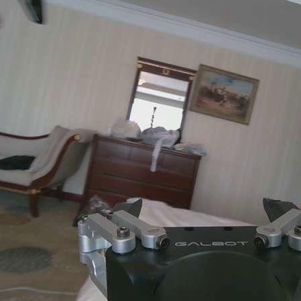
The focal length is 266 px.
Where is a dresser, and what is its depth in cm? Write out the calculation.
Position in the image: (142, 169)
Opposite edges: (88, 172), (192, 191)
Apparent size = √((192 − 88)² + (191 − 172)²) = 106 px
True size ≈ 114.4 cm
Depth = focal length × true size ÷ apparent size = 266 × 114.4 ÷ 106 = 287.1 cm
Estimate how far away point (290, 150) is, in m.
3.557
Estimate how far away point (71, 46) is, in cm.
322.2
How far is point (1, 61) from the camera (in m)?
3.136
